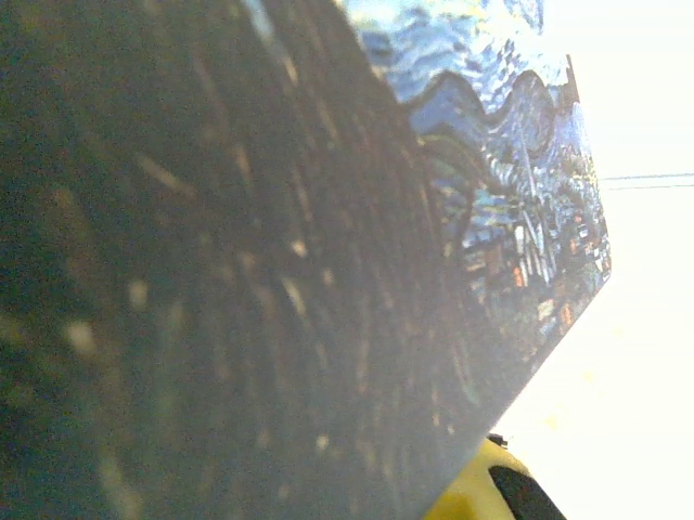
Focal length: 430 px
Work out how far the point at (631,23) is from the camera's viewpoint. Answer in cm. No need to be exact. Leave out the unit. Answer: 47
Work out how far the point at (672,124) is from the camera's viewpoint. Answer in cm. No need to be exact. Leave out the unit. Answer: 63
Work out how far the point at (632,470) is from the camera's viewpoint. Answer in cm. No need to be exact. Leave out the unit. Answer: 63
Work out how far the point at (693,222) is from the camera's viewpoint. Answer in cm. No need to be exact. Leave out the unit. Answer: 73
